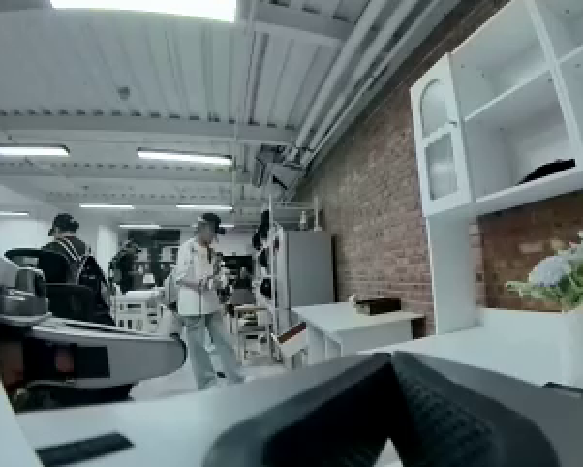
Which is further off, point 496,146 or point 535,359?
point 496,146

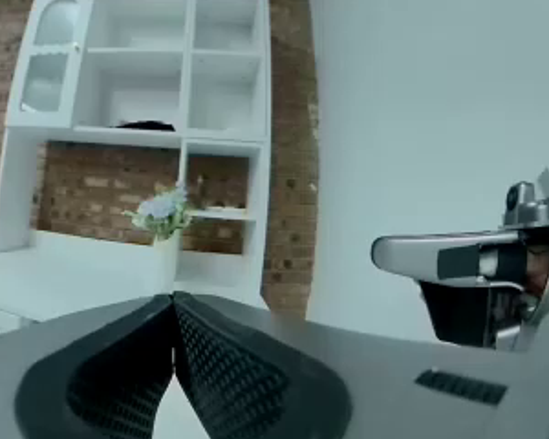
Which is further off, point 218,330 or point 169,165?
point 169,165

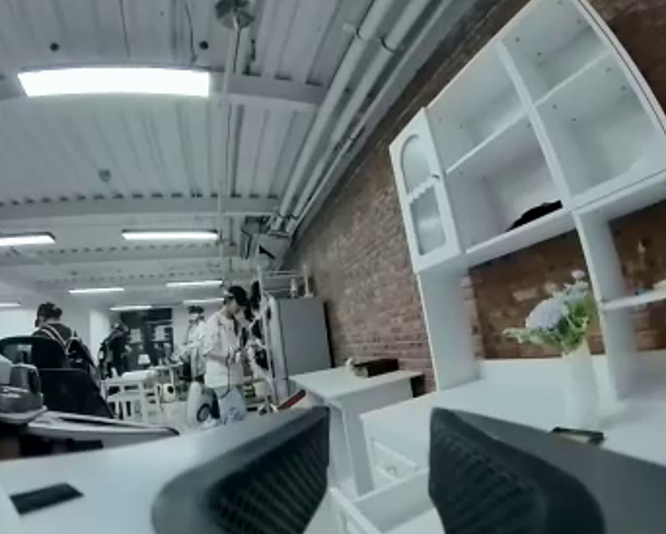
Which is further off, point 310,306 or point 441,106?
point 310,306

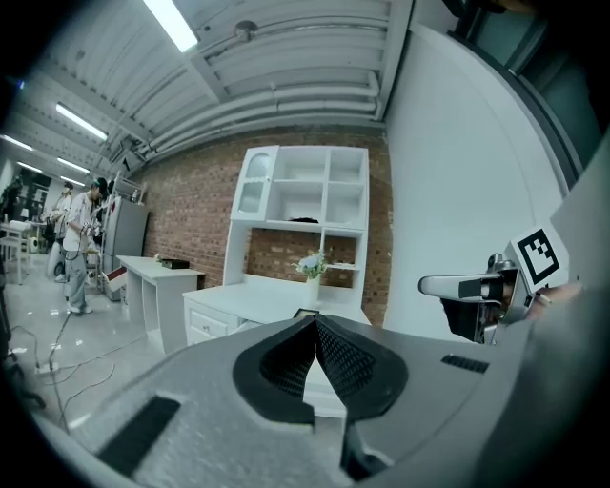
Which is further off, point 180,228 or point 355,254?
point 180,228

